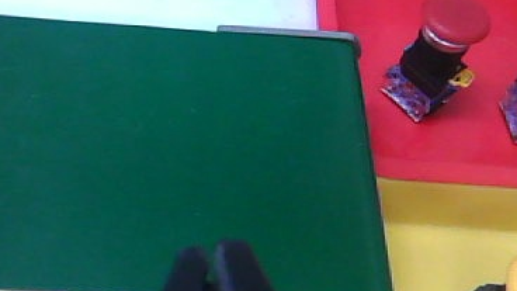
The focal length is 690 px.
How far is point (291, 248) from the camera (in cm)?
30.0
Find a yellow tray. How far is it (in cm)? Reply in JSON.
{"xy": [455, 235], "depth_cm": 38.5}
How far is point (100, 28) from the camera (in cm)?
36.0
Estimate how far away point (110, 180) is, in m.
0.310
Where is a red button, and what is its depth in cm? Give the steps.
Position in the image: (455, 17)
Endpoints: (422, 7), (490, 30)
Apparent size = √((490 − 422)² + (30 − 7)²) = 72 px
Real size ≈ 3.8 cm
Depth = focal length × real size ÷ apparent size = 690 × 3.8 ÷ 72 = 36.4 cm
